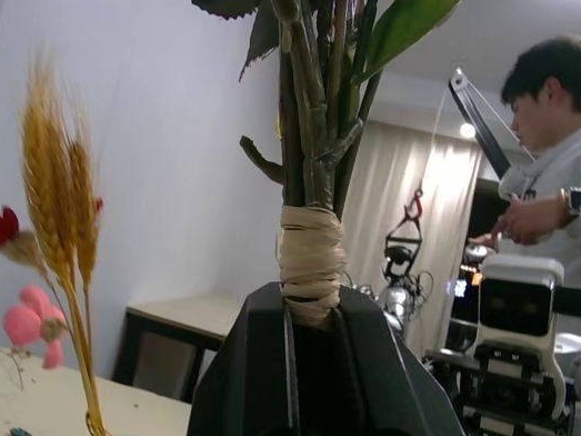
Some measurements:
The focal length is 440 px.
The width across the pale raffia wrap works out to 1.1 cm.
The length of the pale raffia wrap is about 2.1 cm.
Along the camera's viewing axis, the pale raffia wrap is 7.8 cm out.
